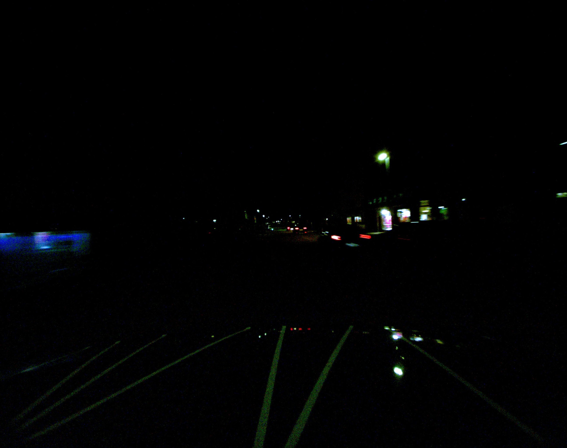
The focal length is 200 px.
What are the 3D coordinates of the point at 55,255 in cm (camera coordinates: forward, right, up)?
(572, -659, -83)

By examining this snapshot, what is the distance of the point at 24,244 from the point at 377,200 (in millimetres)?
26400

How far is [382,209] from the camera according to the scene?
76.3 ft

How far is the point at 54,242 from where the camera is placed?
224 inches

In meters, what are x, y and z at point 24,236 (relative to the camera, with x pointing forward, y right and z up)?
(4.57, -5.96, -0.23)

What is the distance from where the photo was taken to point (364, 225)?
105 feet

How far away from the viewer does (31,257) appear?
5.12m

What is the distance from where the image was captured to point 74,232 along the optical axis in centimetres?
569

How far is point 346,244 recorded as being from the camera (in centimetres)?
790

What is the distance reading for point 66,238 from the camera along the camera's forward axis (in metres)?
5.66

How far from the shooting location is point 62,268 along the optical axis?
5.61m

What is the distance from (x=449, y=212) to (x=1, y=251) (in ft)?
74.8

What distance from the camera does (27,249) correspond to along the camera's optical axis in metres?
5.03

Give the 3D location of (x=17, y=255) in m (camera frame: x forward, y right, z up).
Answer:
(4.89, -6.56, -0.71)
